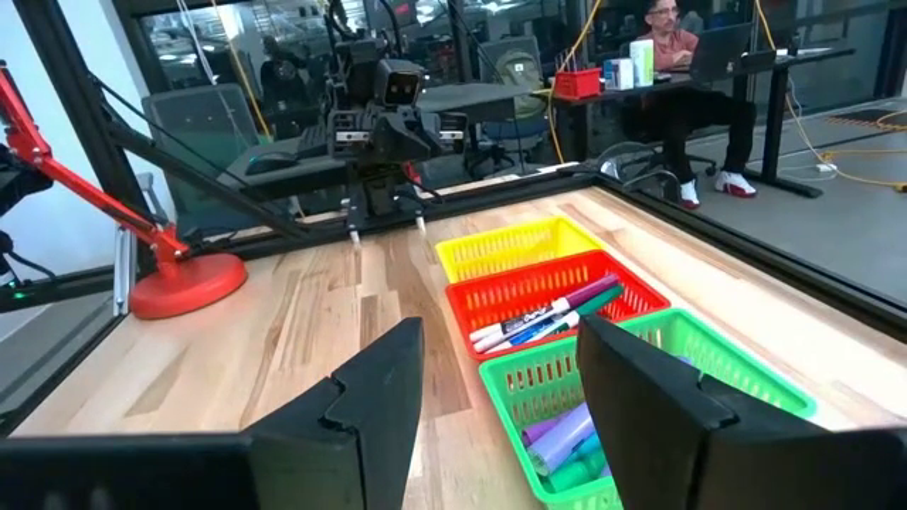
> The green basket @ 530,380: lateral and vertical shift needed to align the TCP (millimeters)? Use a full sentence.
Getting the TCP in line with the green basket @ 530,380 takes 36 mm to the right and 133 mm down.
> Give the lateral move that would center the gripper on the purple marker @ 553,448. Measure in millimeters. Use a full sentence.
The lateral shift required before the jaws line up with the purple marker @ 553,448 is 41 mm to the right.
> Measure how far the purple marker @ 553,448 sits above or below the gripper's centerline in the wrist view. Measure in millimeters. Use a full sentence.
Viewed through the wrist-mounted camera, the purple marker @ 553,448 is displaced vertically from the gripper's boresight by 137 mm down.
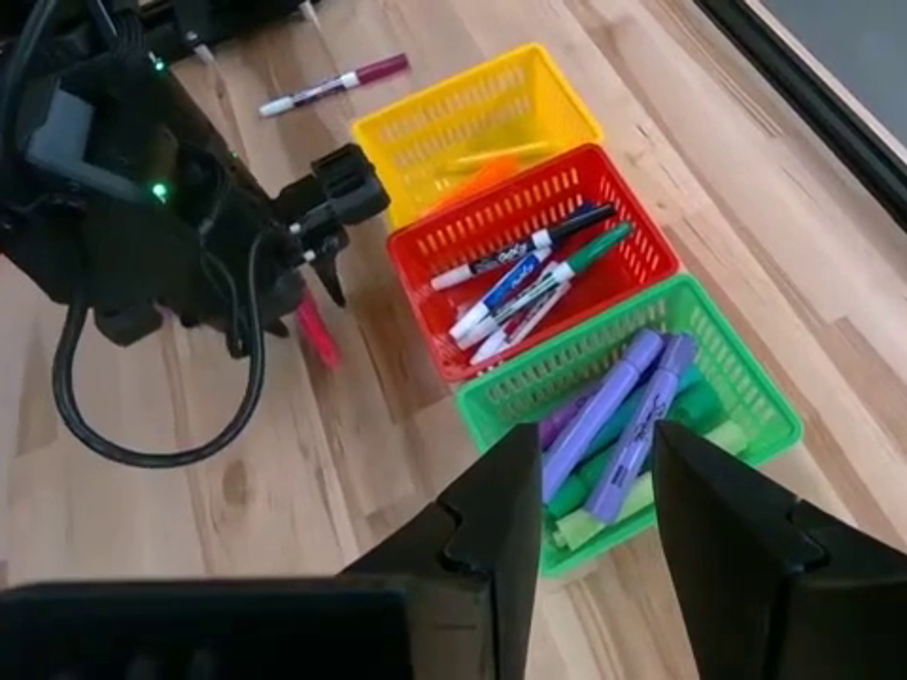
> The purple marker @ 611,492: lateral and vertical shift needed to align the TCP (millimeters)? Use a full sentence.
Getting the TCP in line with the purple marker @ 611,492 takes 25 mm to the right and 134 mm down.
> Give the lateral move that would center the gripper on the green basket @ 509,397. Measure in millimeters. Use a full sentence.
The lateral shift required before the jaws line up with the green basket @ 509,397 is 31 mm to the left.
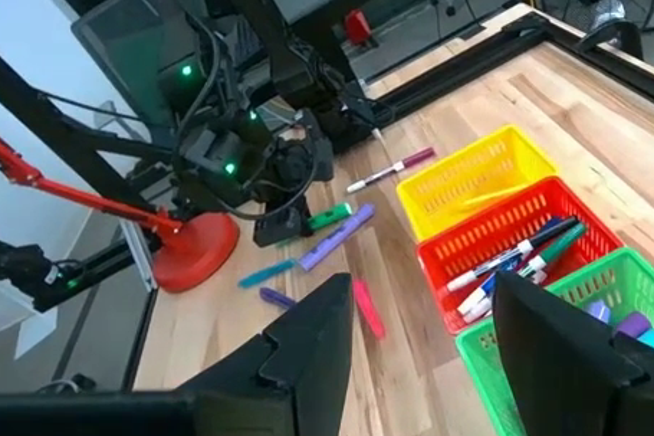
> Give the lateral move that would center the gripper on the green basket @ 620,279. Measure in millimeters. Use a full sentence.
The lateral shift required before the jaws line up with the green basket @ 620,279 is 172 mm to the right.
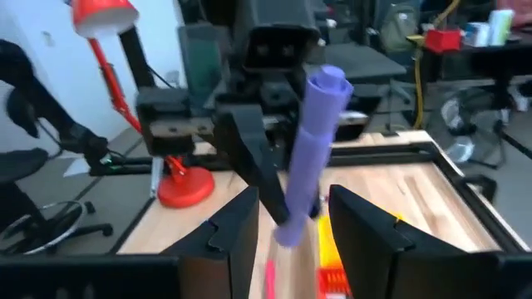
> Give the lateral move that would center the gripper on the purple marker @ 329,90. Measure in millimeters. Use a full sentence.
The lateral shift required before the jaws line up with the purple marker @ 329,90 is 14 mm to the right.
